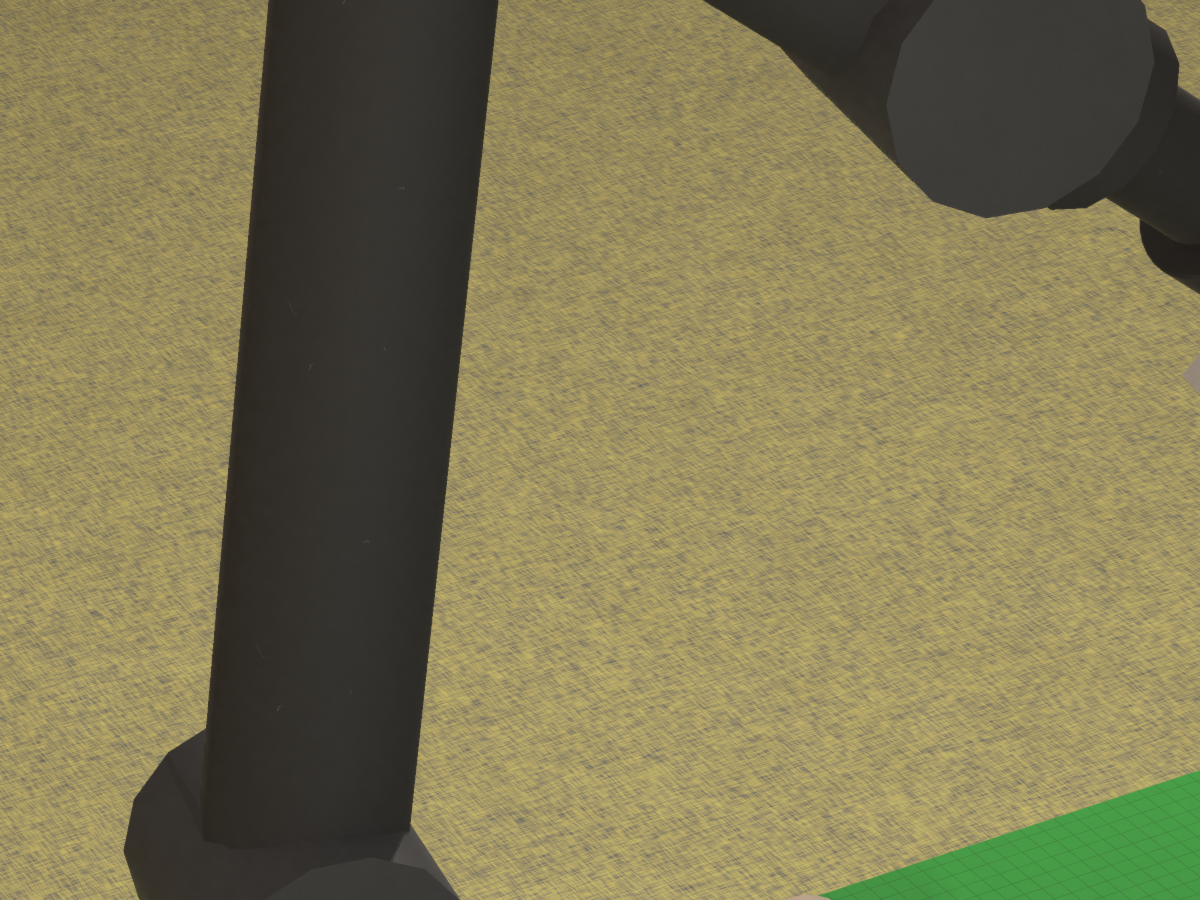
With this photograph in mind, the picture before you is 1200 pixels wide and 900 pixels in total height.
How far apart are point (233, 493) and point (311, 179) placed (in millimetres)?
122

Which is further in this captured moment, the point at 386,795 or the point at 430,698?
the point at 430,698

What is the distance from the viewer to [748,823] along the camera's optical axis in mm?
3490

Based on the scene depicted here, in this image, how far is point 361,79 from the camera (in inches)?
61.62

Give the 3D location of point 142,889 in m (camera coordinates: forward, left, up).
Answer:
(1.746, 0.155, -0.149)

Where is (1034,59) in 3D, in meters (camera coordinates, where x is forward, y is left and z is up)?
(1.596, -0.135, 0.121)

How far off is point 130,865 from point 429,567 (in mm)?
173

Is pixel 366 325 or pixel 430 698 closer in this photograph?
pixel 366 325

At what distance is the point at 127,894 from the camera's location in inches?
133.97

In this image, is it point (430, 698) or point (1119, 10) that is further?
point (430, 698)

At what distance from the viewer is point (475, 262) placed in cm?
423.9

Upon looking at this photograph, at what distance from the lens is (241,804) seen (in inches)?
66.33

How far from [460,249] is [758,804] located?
6.338 ft

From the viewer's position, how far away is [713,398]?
403.4 centimetres

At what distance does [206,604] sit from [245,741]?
2.07 meters

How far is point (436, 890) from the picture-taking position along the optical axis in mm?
1691

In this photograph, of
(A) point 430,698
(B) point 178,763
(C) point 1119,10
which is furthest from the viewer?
(A) point 430,698

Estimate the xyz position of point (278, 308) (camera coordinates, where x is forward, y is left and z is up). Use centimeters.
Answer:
(160.8, 10.0, 4.4)

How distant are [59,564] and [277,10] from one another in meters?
2.24

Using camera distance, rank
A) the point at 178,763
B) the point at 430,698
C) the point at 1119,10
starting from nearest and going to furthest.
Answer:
1. the point at 1119,10
2. the point at 178,763
3. the point at 430,698

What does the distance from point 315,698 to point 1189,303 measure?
260.3cm

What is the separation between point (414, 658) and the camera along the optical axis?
5.489 ft

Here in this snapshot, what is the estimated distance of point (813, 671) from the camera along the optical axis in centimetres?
366.9
